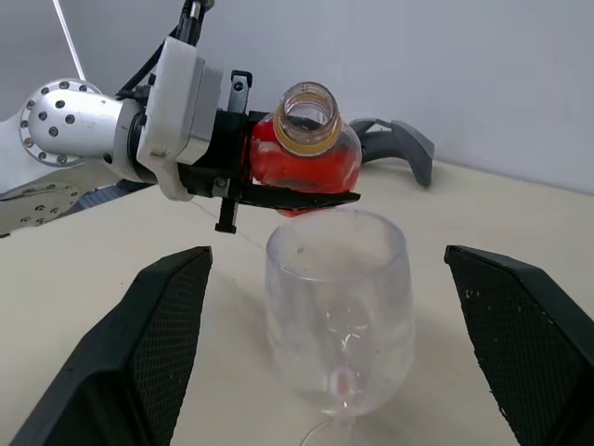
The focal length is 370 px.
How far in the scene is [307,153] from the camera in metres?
0.196

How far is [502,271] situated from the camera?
7.7 cm

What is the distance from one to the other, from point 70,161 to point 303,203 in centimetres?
14.3

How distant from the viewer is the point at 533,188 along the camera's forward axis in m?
0.525

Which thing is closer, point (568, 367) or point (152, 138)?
point (568, 367)

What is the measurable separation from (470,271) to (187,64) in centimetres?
15.0

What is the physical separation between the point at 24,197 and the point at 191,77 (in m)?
0.140

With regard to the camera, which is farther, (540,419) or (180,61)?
(180,61)

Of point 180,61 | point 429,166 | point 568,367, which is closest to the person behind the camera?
point 568,367

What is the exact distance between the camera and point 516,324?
0.072 meters

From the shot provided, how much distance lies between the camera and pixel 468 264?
0.301 feet

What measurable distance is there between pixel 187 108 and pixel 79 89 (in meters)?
0.094

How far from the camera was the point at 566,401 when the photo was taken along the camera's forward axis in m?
0.060

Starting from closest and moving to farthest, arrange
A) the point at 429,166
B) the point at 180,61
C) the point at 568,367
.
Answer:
1. the point at 568,367
2. the point at 180,61
3. the point at 429,166

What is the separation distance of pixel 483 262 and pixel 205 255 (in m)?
0.068

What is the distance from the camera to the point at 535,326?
2.63 inches

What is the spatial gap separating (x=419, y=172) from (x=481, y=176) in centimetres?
10.6

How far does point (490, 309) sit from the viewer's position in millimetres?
81

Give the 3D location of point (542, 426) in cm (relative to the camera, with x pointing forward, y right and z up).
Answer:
(6.5, 4.5, -3.6)

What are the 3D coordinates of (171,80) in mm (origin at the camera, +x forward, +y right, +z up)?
(170, -57, 67)

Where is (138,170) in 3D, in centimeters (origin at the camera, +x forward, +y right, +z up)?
(22.4, -9.5, 3.3)

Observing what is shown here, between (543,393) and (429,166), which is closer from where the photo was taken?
(543,393)

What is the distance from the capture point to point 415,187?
572 millimetres
